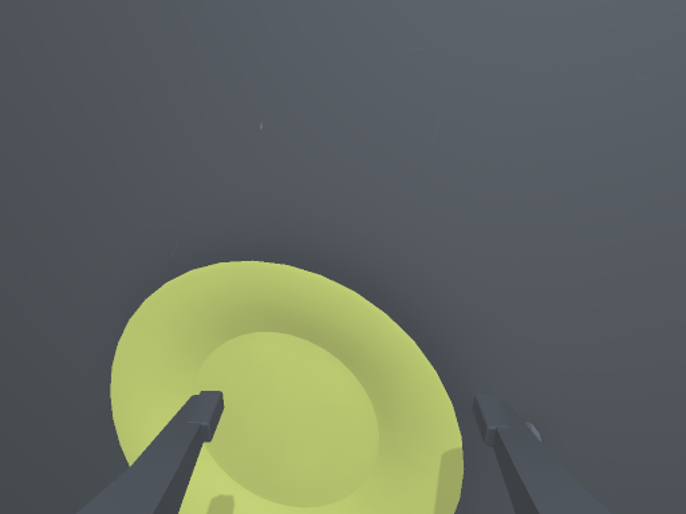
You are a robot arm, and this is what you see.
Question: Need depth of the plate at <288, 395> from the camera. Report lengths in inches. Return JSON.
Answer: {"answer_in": 8}

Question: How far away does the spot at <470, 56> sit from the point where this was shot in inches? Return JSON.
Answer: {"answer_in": 6}

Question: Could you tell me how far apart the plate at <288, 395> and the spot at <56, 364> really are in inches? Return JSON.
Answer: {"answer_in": 5}

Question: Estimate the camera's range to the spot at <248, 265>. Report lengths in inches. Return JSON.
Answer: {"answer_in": 7}

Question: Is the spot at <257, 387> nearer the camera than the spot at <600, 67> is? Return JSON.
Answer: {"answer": false}

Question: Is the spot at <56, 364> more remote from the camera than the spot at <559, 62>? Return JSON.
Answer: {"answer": true}

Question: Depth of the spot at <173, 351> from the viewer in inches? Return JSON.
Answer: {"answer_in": 8}

